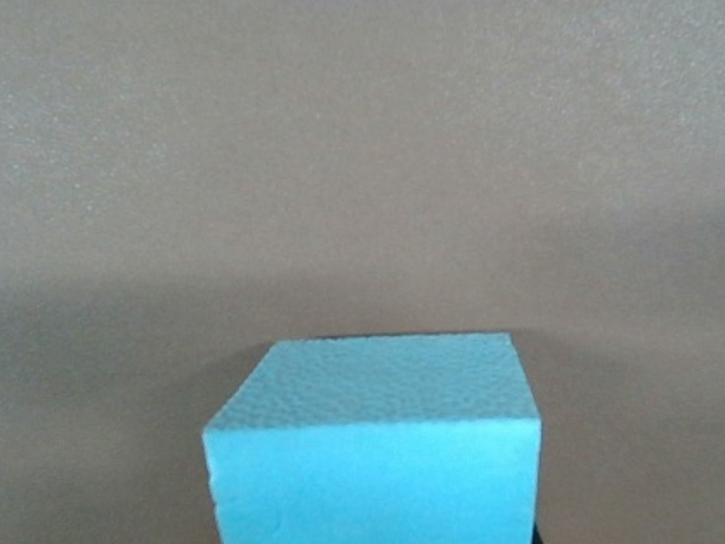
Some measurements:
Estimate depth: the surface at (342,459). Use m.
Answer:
0.120 m
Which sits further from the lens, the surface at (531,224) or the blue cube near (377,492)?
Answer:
The surface at (531,224)
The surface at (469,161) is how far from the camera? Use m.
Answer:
0.174 m
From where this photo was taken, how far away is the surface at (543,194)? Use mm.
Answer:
174 mm
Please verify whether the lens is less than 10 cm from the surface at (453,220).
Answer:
Nope
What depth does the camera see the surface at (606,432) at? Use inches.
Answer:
7.1 in
